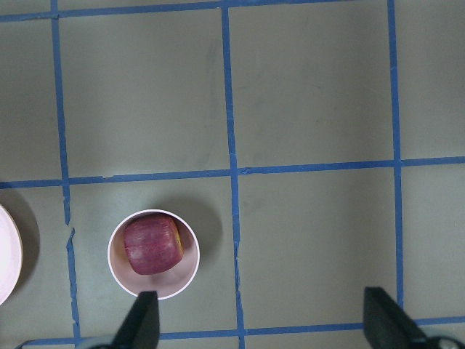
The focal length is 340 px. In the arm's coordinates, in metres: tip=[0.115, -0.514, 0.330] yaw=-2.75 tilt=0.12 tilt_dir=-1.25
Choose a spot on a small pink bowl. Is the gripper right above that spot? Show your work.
Small pink bowl: at (168, 283)
Where the gripper would land: (243, 218)
Gap right in the picture ≈ -0.105 m
Gap up in the picture ≈ -0.085 m
Picture right, in the arm's axes = (cos(yaw), sin(yaw)) = (cos(-2.75), sin(-2.75)) = (-0.924, -0.382)
Picture up, in the arm's axes = (-sin(yaw), cos(yaw)) = (0.382, -0.924)
Move = gap right × picture right + gap up × picture up = -0.105 × (-0.924, -0.382) + (-0.085) × (0.382, -0.924) = (0.065, 0.119) m
Goal = tip + move = (0.115, -0.514) + (0.065, 0.119) = (0.180, -0.395) m
Length of the move = √(0.065² + 0.119²) = 0.136 m
Lined up (within 0.02 m)? 0.136 ≥ 0.02, so no
